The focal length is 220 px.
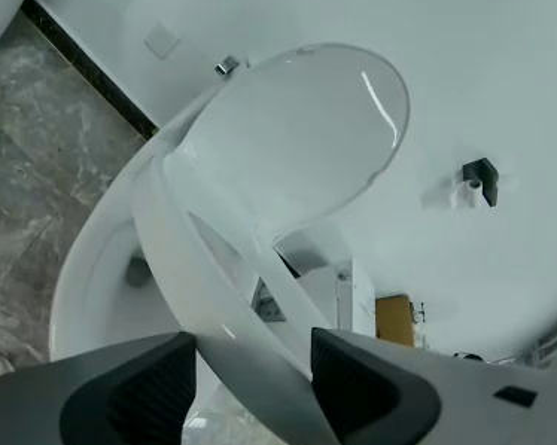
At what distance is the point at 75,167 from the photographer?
528 millimetres

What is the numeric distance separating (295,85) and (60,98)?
2.671ft

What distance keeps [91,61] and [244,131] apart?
2.510ft

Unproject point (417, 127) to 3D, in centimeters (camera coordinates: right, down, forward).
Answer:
(45.2, -30.2, 64.3)

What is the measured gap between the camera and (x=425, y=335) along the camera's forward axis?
1.865 metres

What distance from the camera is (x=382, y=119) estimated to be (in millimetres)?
387

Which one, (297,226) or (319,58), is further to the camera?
(297,226)

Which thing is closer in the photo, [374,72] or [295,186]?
[374,72]

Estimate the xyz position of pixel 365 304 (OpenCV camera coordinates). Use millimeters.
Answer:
(388, 360, 946)

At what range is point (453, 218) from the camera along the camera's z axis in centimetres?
87.6

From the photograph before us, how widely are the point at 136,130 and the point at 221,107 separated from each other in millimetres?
650

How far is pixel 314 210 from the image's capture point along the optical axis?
50.8 cm

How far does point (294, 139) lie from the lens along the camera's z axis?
0.403 m

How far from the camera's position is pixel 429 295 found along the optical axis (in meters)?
1.343

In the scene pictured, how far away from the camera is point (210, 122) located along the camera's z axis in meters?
0.361

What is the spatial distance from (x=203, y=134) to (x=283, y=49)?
0.394 metres
